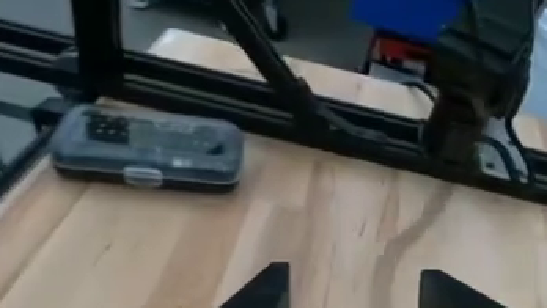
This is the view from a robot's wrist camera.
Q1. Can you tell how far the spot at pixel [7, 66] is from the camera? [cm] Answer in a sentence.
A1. The spot at pixel [7, 66] sits 54.8 cm from the camera.

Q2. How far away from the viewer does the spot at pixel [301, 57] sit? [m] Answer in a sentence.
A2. The z-distance from the camera to the spot at pixel [301, 57] is 2.290 m.

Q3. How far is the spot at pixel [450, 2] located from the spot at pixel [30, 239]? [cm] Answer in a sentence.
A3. The distance separating the spot at pixel [450, 2] and the spot at pixel [30, 239] is roughly 166.6 cm.

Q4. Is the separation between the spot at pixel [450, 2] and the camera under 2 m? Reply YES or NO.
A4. YES

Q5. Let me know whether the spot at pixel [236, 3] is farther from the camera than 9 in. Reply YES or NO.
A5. YES

